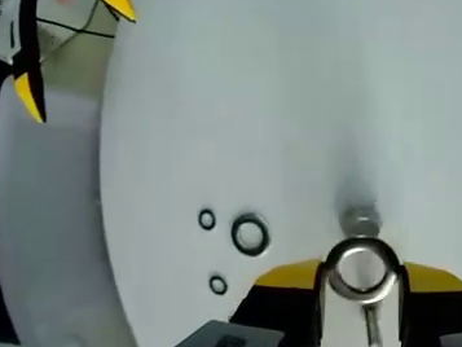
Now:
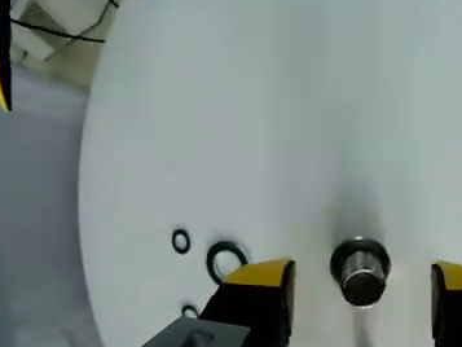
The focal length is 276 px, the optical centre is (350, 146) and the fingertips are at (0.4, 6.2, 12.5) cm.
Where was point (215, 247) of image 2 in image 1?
[239, 220]
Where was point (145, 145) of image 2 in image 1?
[165, 140]
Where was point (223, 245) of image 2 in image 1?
[246, 217]
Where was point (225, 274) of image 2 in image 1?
[249, 243]
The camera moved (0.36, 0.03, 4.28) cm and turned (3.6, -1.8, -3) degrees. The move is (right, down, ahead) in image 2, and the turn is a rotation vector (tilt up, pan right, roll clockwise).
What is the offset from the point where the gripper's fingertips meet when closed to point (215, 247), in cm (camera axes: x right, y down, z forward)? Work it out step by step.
Match in image 1: (239, 220)
Lens distortion: too large to triangulate
Depth by eye ~ 16.7 cm
Right of the camera ~ -9.4 cm
Down from the camera ~ 7.1 cm
Offset = (right, down, depth) - fingertips = (-9.4, 7.1, 16.7) - (0.4, 6.2, 12.5) = (-9.8, 0.9, 4.2) cm
Would the fingertips close on that exact spot? no
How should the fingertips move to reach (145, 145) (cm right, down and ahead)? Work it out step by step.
Match in image 1: (165, 140)
Lens distortion: too large to triangulate
Depth by eye ~ 18.8 cm
Right of the camera ~ -17.5 cm
Down from the camera ~ 0.0 cm
Offset = (right, down, depth) - fingertips = (-17.5, 0.0, 18.8) - (0.4, 6.2, 12.5) = (-17.9, -6.2, 6.3) cm
Would the fingertips close on that exact spot? no
